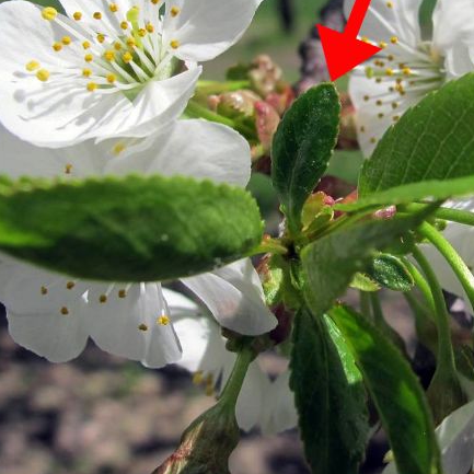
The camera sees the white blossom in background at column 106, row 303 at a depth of 0.144 m.
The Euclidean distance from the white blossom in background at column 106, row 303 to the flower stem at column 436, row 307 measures 0.033 m.
